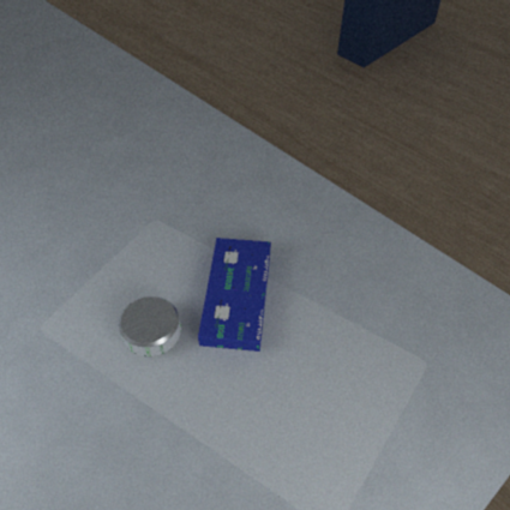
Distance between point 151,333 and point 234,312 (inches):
5
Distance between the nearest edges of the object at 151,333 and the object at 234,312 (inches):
1
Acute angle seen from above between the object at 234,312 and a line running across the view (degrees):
84
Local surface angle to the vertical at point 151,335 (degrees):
89
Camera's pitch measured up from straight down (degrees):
40
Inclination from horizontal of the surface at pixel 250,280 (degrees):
0
